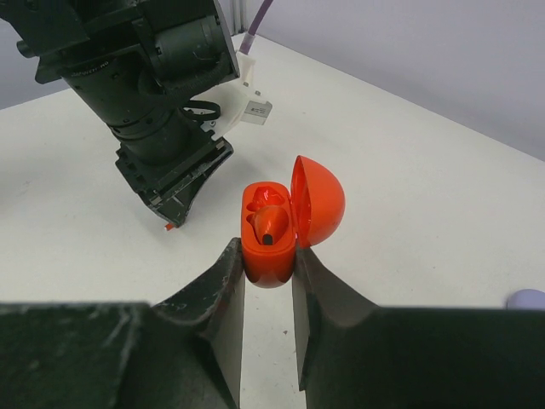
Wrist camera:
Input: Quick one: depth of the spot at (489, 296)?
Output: 0.336 metres
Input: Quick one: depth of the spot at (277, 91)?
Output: 0.615 metres
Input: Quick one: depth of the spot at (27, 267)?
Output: 0.347 metres
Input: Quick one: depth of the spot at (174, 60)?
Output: 0.218 metres
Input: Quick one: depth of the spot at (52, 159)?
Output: 0.467 metres
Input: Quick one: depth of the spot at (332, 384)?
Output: 0.064 metres
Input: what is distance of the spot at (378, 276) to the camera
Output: 0.350 metres
